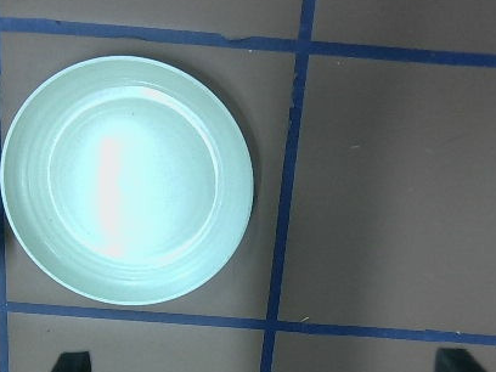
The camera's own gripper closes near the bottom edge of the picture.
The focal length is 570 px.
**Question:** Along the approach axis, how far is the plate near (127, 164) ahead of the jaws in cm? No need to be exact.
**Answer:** 31 cm.

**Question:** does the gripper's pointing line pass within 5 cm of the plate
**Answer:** No.

